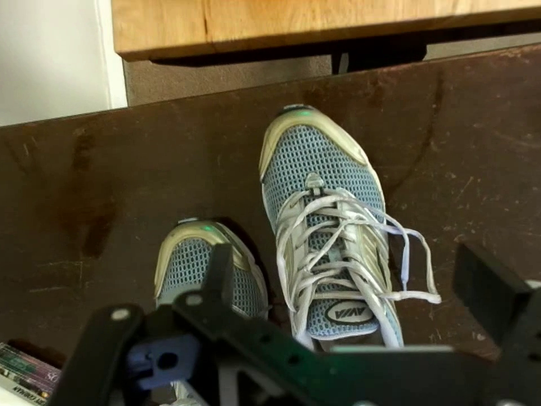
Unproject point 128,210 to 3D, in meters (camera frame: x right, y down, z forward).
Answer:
(-0.144, 0.008, 0.418)

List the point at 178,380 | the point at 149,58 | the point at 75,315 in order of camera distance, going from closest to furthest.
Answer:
the point at 178,380 → the point at 75,315 → the point at 149,58

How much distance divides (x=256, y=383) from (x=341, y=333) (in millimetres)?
201

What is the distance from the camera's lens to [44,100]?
0.897 metres

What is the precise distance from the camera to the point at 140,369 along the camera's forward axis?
0.109 metres

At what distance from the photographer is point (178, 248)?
350 millimetres

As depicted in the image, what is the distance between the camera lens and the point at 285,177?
0.342 meters

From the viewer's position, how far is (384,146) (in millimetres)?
389

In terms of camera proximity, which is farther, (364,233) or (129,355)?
(364,233)

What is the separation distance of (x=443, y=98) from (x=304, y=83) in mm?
130

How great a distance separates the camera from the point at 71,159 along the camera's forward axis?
1.397ft

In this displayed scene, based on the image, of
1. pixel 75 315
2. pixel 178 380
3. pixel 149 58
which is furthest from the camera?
pixel 149 58

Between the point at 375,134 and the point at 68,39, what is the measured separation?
3.068 ft

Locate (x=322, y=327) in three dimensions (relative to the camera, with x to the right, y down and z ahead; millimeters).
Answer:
(35, 84, 279)

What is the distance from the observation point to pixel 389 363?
92 mm

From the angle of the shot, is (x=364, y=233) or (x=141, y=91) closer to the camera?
(x=364, y=233)

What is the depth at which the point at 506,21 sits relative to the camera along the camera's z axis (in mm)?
417

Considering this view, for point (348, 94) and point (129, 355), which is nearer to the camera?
point (129, 355)

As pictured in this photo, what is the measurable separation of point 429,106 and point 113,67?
111.2 centimetres

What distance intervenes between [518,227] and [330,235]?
18.9 centimetres

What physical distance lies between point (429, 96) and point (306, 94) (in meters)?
0.114

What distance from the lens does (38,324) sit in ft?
1.404

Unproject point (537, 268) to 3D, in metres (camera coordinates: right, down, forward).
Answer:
(0.238, 0.058, 0.369)
